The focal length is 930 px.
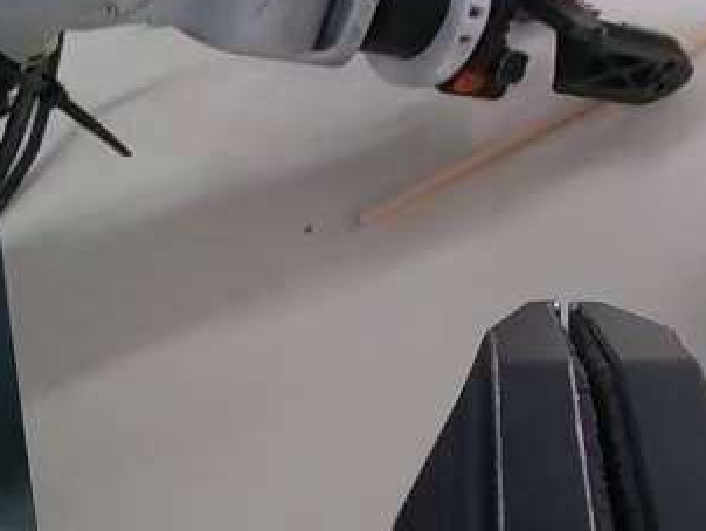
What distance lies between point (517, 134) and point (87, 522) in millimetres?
206

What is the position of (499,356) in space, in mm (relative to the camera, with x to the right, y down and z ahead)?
(13, 8, 78)

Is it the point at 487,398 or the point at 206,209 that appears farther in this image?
the point at 206,209

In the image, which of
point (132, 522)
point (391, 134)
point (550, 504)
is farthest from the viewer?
point (391, 134)

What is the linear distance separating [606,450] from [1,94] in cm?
25.9

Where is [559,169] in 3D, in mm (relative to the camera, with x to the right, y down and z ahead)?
(78, -36, 339)

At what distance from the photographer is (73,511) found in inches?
10.71

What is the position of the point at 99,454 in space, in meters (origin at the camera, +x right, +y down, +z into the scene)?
(-0.076, 0.057, 0.283)

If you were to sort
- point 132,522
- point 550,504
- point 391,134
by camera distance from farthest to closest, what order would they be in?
point 391,134
point 132,522
point 550,504

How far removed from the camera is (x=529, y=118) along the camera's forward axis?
36.1 cm

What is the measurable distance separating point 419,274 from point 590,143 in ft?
0.30

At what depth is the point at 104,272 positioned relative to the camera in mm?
331

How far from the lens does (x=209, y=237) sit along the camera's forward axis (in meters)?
0.34

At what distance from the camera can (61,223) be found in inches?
13.84

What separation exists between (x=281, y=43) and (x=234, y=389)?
0.11 meters

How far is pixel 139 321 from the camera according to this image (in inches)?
12.41

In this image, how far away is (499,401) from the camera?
7.2 centimetres

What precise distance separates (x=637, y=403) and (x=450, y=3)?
0.25 m

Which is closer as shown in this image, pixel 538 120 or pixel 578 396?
pixel 578 396

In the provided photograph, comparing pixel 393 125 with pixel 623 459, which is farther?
pixel 393 125

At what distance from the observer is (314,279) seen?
12.51 inches

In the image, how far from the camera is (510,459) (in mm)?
66

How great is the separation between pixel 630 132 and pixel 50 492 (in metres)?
0.24
